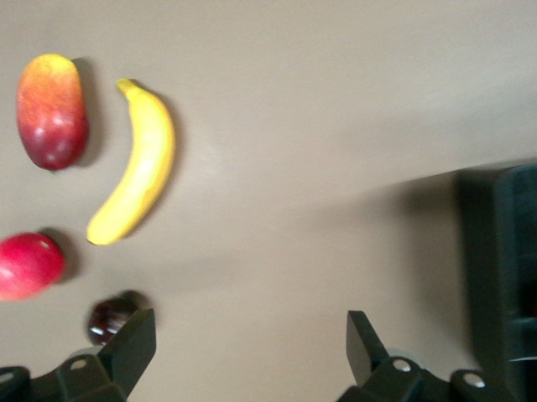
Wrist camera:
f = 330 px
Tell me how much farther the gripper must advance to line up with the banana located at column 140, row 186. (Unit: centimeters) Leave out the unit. 18.4
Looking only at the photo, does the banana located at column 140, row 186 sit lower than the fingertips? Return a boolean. False
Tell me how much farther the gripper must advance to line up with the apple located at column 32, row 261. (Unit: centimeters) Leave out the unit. 19.2
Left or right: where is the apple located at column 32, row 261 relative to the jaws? left
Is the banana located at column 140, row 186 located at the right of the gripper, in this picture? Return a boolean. False
